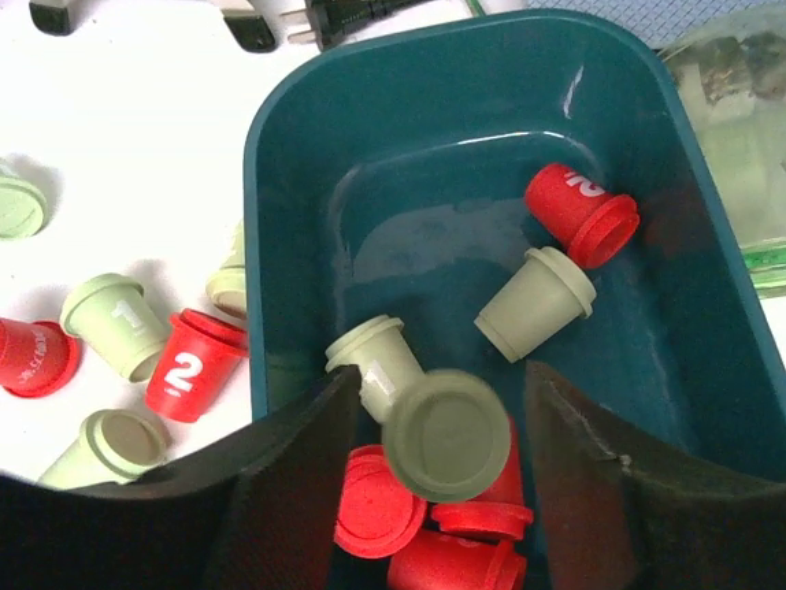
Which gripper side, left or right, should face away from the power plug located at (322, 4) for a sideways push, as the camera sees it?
right
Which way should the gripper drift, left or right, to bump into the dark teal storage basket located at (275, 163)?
left
